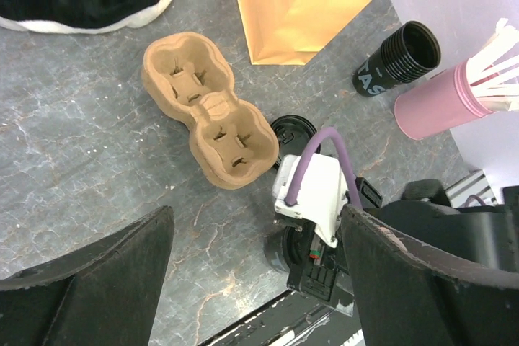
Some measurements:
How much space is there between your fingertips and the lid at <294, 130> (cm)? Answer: about 37.3 cm
